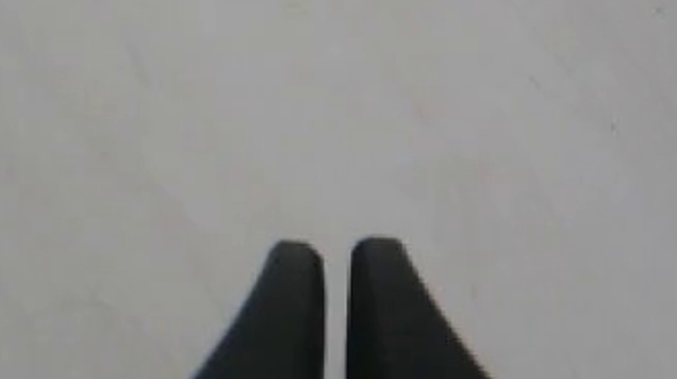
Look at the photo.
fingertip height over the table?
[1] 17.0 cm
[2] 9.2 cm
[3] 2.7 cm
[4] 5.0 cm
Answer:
[1]
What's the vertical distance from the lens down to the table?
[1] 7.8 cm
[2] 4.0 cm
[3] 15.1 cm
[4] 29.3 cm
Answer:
[4]
